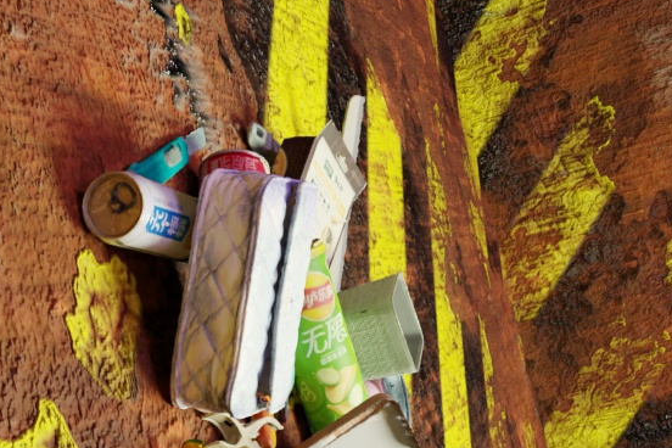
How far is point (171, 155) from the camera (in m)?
0.948
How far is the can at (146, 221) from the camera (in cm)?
84.4
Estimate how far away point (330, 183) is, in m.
1.183
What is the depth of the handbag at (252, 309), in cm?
88.0
